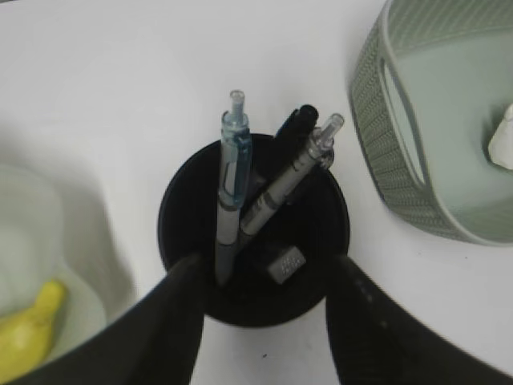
how far left right up down to get on the waste paper at pixel (503, 138)
Answer in cm. -> Right 16.9 cm, up 0.1 cm.
Does the small grey block at pixel (285, 264) lie on the left-hand or right-hand side of the gripper? -> Right.
Estimate how much forward motion is left before the fingertips come level with the waste paper at pixel (503, 138). Answer in cm. -> 17.2 cm.
Forward distance along the gripper's pointing direction, fingertips to the small grey block at pixel (285, 264) (cm)? -> 5.8 cm.
